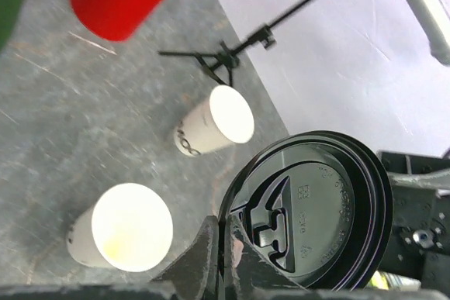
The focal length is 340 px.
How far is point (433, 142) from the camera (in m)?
0.683
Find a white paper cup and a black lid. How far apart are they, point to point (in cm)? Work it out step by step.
White paper cup: pixel (119, 237), depth ≈ 32.9 cm
Black lid: pixel (309, 198), depth ≈ 16.1 cm
Difference in the image plane ≈ 15.3 cm
Depth difference = 32.9 - 16.1 = 16.8 cm
Distance = √(difference in the image plane² + depth difference²) = √(15.3² + 16.8²) = 22.7 cm
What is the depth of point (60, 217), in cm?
39.4
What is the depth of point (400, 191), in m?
0.279
